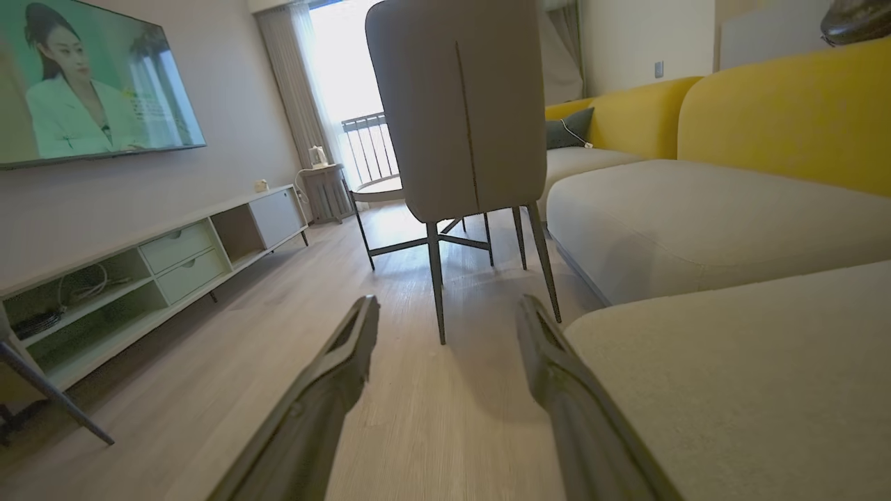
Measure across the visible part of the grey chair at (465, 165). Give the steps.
Physical size ≈ 41.1 cm
Edges: (399, 173), (546, 157)
Size in pixels = √((546 - 399)² + (173 - 157)²) = 148 px
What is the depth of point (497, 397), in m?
0.863
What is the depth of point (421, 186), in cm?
96.6
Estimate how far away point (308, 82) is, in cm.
364.9
